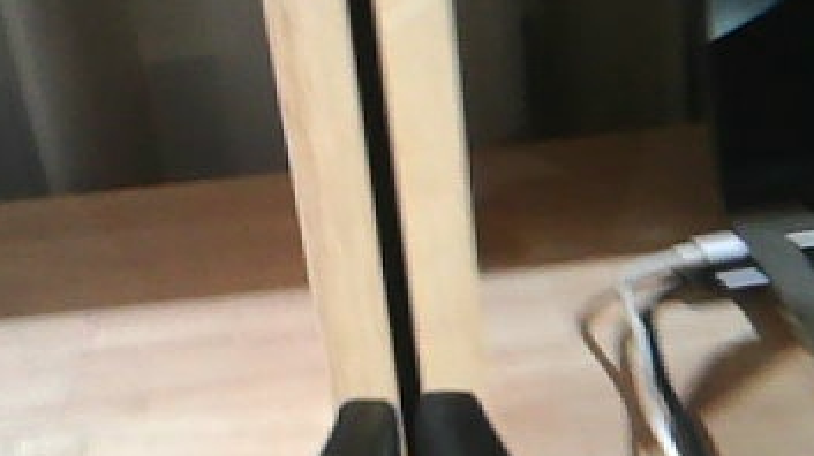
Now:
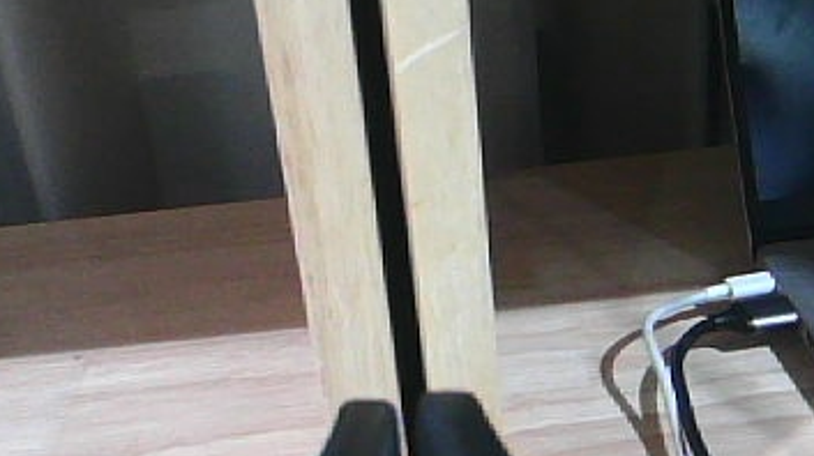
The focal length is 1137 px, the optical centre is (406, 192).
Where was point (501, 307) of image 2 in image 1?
[486, 267]
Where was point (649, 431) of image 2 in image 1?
[624, 381]
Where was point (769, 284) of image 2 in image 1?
[739, 247]
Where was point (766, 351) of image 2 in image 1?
[732, 304]
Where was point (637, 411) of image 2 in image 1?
[614, 364]
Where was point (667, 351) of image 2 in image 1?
[642, 310]
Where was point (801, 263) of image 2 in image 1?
[767, 226]
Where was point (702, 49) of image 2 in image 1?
[682, 32]
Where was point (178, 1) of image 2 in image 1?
out of view
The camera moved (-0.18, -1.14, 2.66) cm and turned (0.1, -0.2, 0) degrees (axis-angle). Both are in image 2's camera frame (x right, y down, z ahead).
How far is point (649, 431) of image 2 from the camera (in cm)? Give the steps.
Match in image 1: (624, 381)
Lens distortion: small
Without the rotation = (624, 381) rotated by (-0.1, 0.2, 0) degrees = (628, 383)
Parallax in y = 383 - 431 = -48 px
Pixels from centre = 383 - 192 = 191 px
Depth = (focal length * move down - pixels from centre * move ahead) / parallax = (1137 * (-1.14) - 191 * 2.66) / (-48) = (-1296.18 - 508.06) / (-48) = -1804.24 / (-48) = 37.6 cm
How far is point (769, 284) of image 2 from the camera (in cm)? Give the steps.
Match in image 1: (739, 247)
Lens distortion: small
Without the rotation = (739, 247) rotated by (-0.1, 0.2, 0) degrees = (743, 249)
Parallax in y = 249 - 284 = -35 px
Pixels from centre = 249 - 192 = 57 px
Depth = (focal length * move down - pixels from centre * move ahead) / parallax = (1137 * (-1.14) - 57 * 2.66) / (-35) = (-1296.18 - 151.62) / (-35) = -1447.8 / (-35) = 41.4 cm
